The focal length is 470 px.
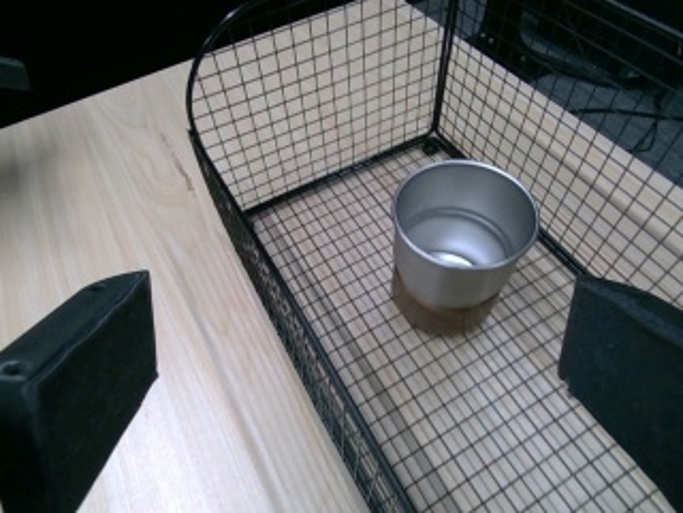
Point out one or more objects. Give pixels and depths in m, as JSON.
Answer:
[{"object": "cup", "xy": [466, 242], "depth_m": 0.323}]

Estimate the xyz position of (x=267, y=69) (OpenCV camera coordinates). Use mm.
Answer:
(-82, -208, 510)

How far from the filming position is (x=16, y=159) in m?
0.438

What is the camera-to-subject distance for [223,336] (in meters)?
0.321

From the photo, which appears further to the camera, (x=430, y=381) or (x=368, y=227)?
(x=368, y=227)

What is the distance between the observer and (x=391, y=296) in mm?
331

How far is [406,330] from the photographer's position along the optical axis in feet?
1.041

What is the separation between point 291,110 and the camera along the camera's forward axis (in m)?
0.464

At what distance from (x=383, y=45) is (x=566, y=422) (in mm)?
421

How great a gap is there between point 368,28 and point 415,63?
9.0 centimetres

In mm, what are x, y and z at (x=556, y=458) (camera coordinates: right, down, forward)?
(121, 114, 269)

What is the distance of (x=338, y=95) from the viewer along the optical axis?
477 mm

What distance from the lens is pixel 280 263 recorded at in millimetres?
353

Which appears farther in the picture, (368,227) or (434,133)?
(434,133)

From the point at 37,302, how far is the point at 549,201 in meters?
0.408

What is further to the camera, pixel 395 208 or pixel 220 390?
pixel 220 390

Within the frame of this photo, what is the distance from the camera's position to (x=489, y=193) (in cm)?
29.0

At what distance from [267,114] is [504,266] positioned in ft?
1.016
